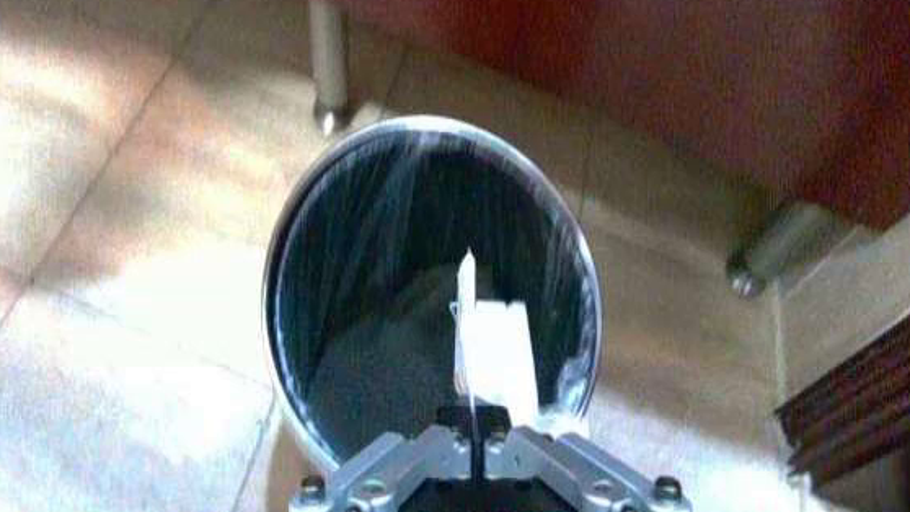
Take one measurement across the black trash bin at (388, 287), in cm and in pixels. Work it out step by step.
Actual span ≈ 22.7 cm
Edge pixels: (265, 312), (587, 247)
Span in pixels = sqrt((587 - 265)^2 + (312 - 247)^2) = 328 px
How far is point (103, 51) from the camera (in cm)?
75.4
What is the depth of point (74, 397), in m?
0.559
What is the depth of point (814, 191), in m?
0.547
